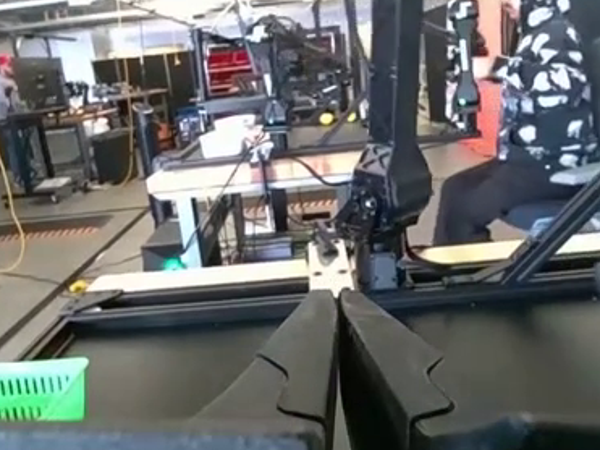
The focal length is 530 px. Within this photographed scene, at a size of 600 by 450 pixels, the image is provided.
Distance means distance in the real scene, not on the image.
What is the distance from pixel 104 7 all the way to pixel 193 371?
460.0 centimetres

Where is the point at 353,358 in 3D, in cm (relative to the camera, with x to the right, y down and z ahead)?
(0.9, 2.2, 8.5)

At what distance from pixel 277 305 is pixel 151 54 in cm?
439.9

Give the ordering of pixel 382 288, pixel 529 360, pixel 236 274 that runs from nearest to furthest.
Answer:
pixel 529 360 → pixel 382 288 → pixel 236 274

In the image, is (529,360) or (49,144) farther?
(49,144)

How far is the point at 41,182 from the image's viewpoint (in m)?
4.716

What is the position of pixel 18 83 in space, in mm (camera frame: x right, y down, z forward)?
(-2418, -1214, 4441)

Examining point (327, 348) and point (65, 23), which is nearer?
point (327, 348)

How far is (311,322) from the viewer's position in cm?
8.7

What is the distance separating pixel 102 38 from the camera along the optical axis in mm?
4460

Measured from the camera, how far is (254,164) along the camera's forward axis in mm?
1612

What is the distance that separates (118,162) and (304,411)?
5.151m

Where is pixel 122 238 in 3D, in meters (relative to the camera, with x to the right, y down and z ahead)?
(-1.328, 0.104, 3.888)

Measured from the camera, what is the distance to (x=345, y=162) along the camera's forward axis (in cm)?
157.3

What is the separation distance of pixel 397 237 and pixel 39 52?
4830 mm

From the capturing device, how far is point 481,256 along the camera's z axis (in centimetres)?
65.2

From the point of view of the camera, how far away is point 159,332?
0.582 metres

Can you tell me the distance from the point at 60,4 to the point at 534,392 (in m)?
4.899

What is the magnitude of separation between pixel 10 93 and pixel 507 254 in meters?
4.827

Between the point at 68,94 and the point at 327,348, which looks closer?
the point at 327,348

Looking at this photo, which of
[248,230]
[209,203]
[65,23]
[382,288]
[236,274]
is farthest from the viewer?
[65,23]

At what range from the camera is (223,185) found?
160.9 centimetres

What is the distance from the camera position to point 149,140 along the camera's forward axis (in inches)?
117.00
